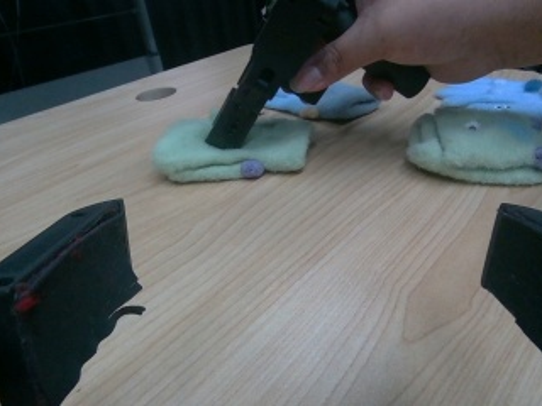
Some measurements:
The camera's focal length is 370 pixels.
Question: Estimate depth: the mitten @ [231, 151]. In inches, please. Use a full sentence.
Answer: The camera is separated from the mitten @ [231, 151] by 10.2 in.

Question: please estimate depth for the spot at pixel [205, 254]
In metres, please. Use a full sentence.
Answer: The camera is separated from the spot at pixel [205, 254] by 0.198 m.

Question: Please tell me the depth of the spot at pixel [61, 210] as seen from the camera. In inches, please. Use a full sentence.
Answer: Relative to the camera, the spot at pixel [61, 210] sits at a depth of 9.8 in.

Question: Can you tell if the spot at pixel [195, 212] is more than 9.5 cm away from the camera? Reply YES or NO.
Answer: YES

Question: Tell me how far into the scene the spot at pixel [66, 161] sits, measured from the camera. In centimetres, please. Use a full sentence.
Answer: The z-distance from the camera to the spot at pixel [66, 161] is 31.4 cm.

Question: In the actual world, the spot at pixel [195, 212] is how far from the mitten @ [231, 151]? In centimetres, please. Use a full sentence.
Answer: A string stretched from the spot at pixel [195, 212] to the mitten @ [231, 151] would measure 5.4 cm.

